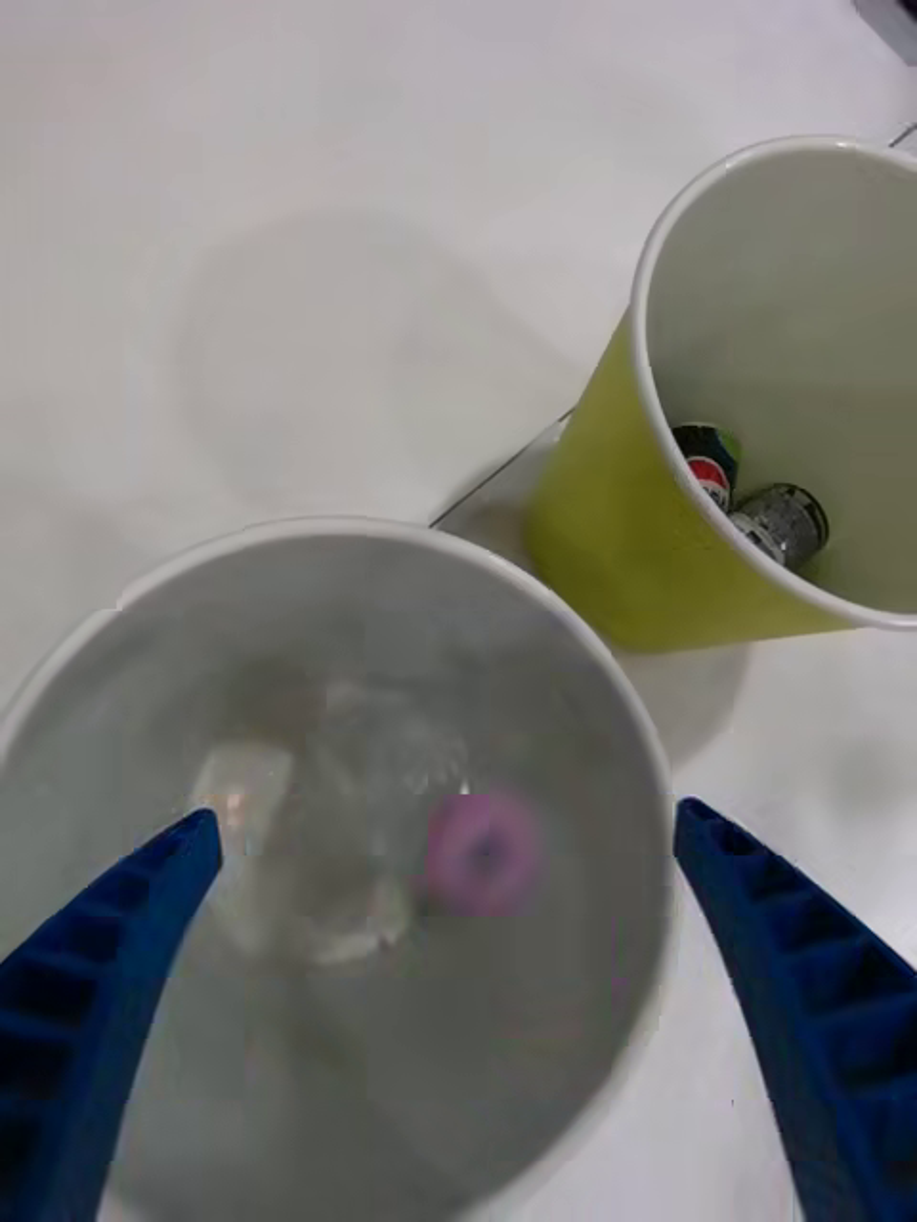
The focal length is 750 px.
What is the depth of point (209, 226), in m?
0.483
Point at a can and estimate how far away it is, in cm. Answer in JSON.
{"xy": [784, 524], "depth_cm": 41.3}
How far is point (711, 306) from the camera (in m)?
0.375
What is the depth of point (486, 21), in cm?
56.0
